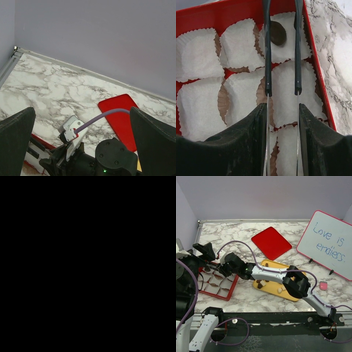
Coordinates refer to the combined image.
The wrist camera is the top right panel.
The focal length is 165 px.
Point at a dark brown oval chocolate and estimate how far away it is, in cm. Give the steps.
Location: (278, 33)
Edges: (278, 22), (278, 45)
Apparent size = 45 - 22 = 23 px
Actual size ≈ 3.2 cm
Depth = focal length · actual size / apparent size = 165 · 3.2 / 23 = 23.0 cm
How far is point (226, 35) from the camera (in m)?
0.249
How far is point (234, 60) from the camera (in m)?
0.232
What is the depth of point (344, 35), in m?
0.249
